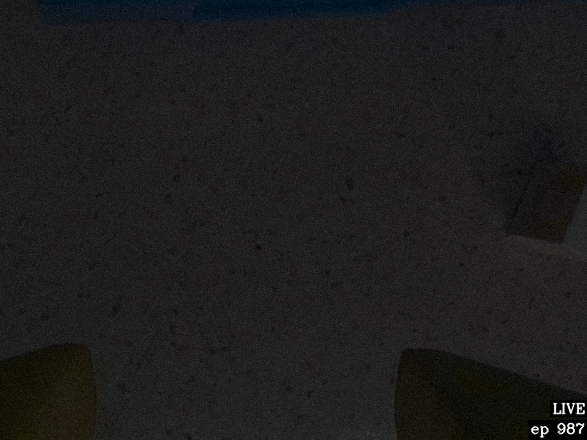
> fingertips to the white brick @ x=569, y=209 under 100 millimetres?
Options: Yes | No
No
